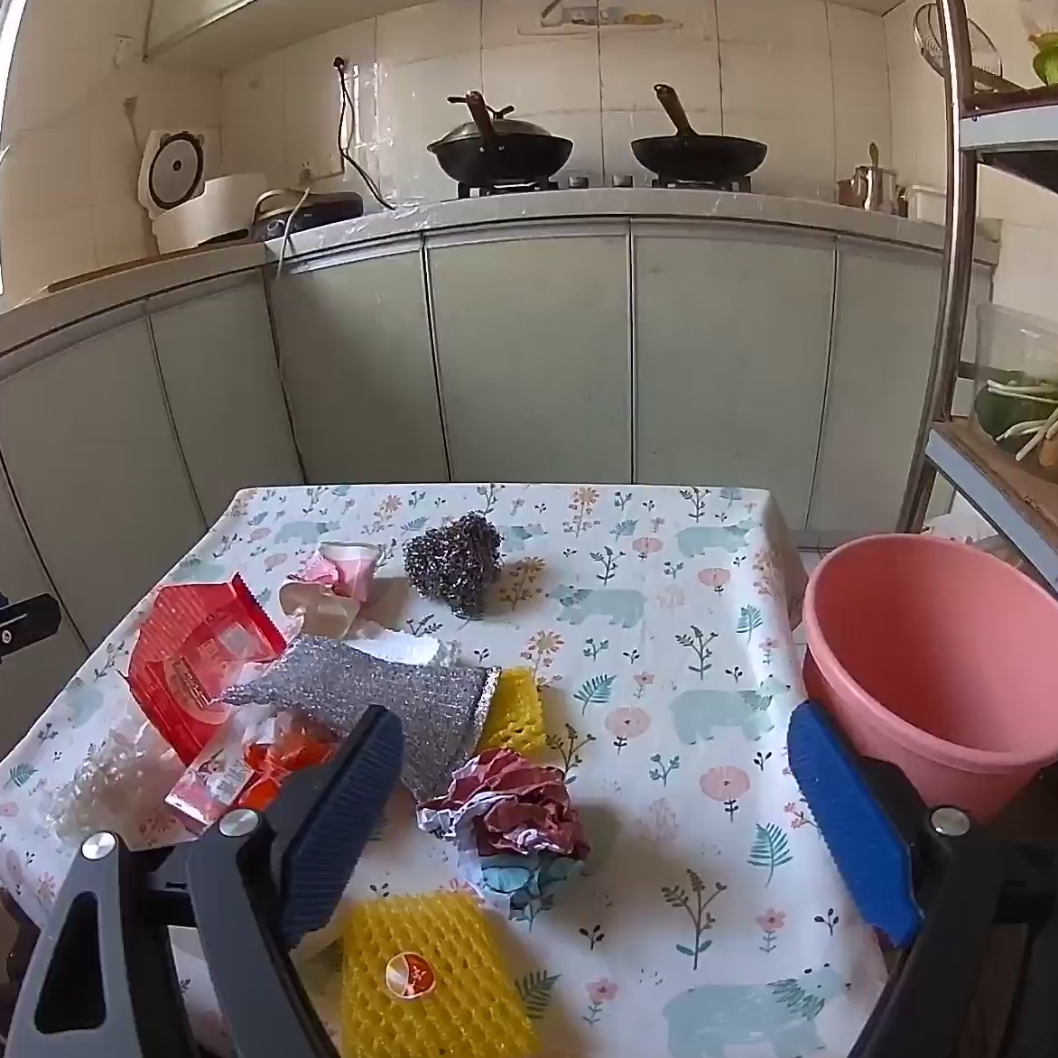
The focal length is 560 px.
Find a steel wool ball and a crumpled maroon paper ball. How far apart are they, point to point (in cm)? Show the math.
Steel wool ball: pixel (454, 549), depth ~ 35.1 cm
Crumpled maroon paper ball: pixel (517, 802), depth ~ 16.9 cm
Gap in the image plane ~ 10.7 cm
Depth gap = 35.1 - 16.9 = 18.2 cm
Distance = sqrt(gap in the image plane**2 + depth gap**2) = sqrt(10.7**2 + 18.2**2) = 21.1 cm
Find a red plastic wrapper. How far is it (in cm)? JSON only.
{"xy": [197, 666], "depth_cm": 24.0}
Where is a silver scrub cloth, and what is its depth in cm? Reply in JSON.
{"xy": [404, 693], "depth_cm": 25.5}
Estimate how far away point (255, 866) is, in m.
0.062
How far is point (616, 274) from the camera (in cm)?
93.6
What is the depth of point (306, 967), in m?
0.151
